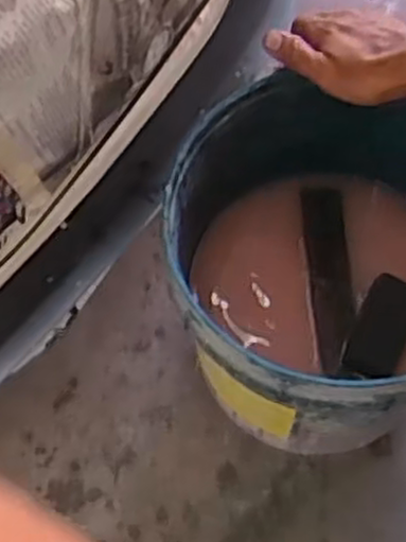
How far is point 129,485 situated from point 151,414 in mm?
84

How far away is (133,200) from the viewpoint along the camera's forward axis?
79.6cm

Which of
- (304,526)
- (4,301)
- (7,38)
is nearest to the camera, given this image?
(7,38)

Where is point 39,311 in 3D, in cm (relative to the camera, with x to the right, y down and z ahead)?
(-15.7, 3.9, 76.0)

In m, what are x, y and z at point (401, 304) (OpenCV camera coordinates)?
(0.196, 0.034, 0.783)

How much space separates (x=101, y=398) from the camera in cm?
94.4

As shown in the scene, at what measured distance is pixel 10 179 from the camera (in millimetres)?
583

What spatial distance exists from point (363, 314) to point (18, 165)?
0.375 metres

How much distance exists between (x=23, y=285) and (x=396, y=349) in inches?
14.36

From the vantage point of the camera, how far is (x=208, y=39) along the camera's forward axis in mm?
868

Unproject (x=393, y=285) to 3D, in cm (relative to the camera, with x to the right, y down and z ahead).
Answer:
(19.1, 1.5, 79.3)

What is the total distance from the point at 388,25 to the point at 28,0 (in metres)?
0.360

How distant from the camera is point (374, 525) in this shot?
0.865 metres

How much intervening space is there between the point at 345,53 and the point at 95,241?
290mm

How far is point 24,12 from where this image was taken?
17.61 inches

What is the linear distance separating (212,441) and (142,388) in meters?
0.105

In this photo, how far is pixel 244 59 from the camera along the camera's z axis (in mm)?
880

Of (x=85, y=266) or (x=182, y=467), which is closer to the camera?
(x=85, y=266)

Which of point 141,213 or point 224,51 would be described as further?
point 224,51

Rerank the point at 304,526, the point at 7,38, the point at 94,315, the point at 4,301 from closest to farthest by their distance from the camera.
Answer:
1. the point at 7,38
2. the point at 4,301
3. the point at 304,526
4. the point at 94,315

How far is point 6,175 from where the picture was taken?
57.5cm

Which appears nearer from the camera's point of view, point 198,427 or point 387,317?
point 387,317

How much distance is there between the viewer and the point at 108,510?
863 millimetres
